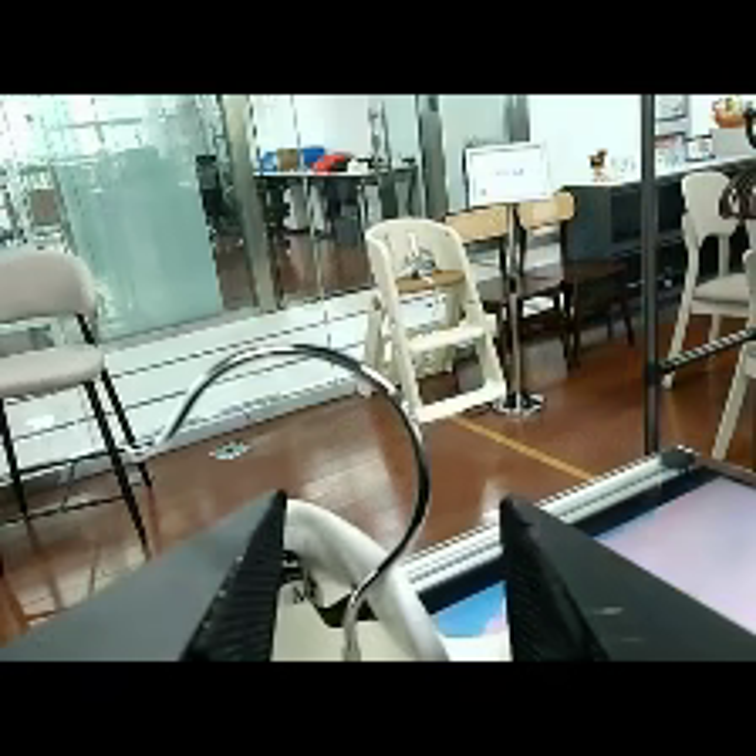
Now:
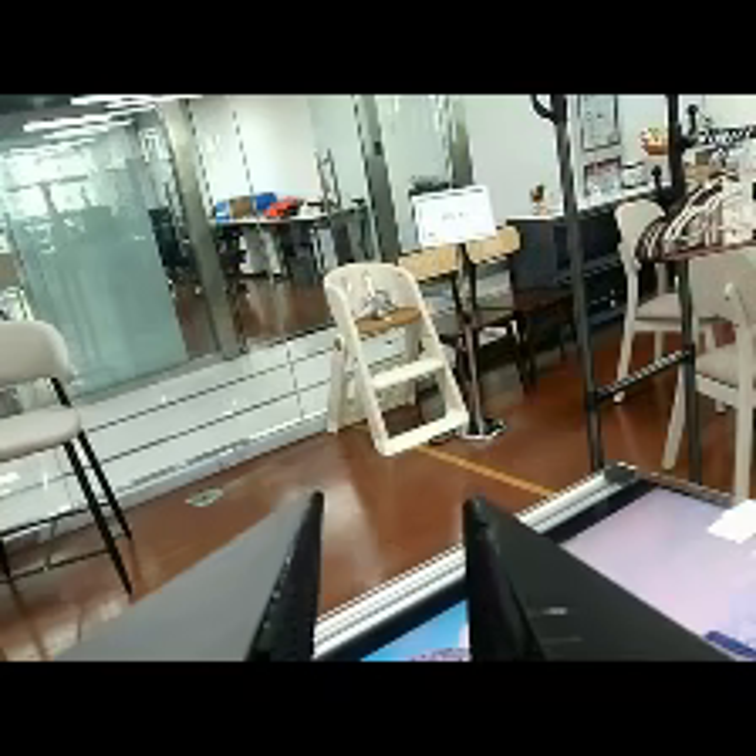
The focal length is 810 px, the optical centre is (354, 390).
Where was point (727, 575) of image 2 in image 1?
out of view
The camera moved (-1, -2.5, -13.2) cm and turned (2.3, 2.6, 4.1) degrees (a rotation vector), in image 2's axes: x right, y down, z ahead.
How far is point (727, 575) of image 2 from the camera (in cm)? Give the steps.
Same point in image 1: out of view, so can't triangulate
Depth: about 110.8 cm
